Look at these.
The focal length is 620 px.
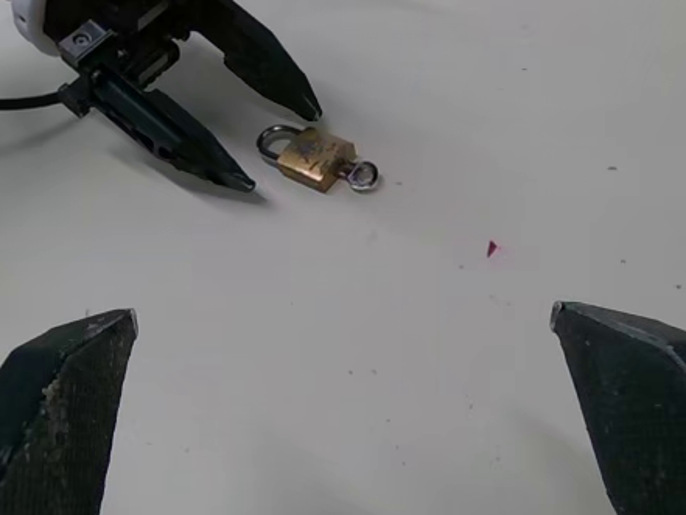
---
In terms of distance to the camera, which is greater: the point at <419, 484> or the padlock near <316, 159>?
The padlock near <316, 159> lies farther out.
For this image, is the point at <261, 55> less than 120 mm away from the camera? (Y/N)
N
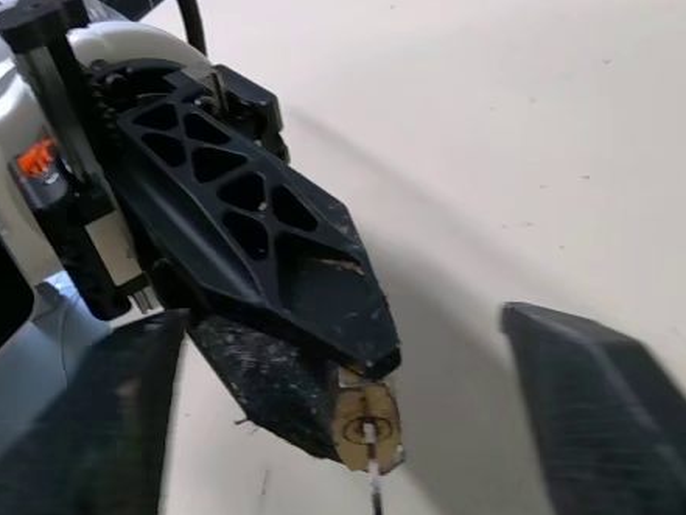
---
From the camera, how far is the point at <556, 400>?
86 mm.
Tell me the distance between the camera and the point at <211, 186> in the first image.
The point at <211, 186> in the first image sits about 251 mm away.
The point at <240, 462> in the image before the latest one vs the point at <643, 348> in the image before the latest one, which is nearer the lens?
Should be the point at <643, 348> in the image before the latest one.
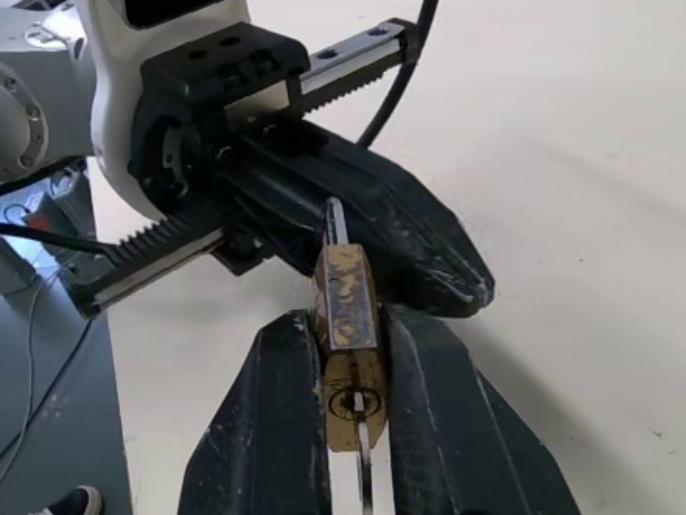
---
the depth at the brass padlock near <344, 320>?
About 92 mm.
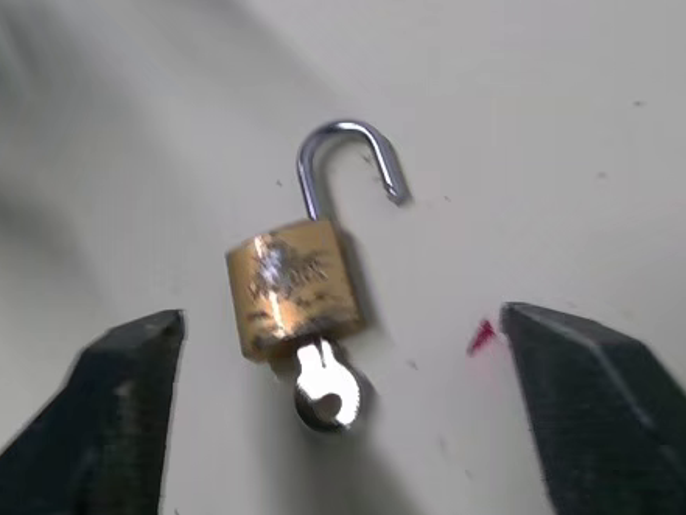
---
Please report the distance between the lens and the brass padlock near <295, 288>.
I'd estimate 112 mm.
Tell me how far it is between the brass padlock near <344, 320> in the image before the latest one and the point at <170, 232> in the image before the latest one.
Approximately 90 mm.
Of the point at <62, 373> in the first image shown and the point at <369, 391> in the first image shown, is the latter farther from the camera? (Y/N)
Y
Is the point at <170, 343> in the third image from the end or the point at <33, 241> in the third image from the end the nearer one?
The point at <170, 343> in the third image from the end is the nearer one.
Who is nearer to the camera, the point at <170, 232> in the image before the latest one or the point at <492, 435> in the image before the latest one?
That's the point at <492, 435> in the image before the latest one.
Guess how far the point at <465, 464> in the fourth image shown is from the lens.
Close to 103 mm.
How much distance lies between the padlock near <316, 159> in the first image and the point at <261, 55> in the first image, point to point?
They're about 51 mm apart.
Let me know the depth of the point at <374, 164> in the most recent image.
It's roughly 130 mm from the lens.
